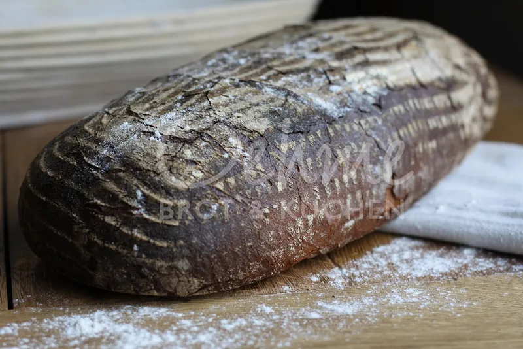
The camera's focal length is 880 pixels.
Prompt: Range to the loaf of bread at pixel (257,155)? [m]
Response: 0.438 m.

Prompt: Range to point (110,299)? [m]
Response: 0.432 m.

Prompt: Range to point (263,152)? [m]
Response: 0.440 m.

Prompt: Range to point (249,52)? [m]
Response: 0.500 m.

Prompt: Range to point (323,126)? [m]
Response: 0.463 m.

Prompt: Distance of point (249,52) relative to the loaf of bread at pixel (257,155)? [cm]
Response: 8.6 cm.

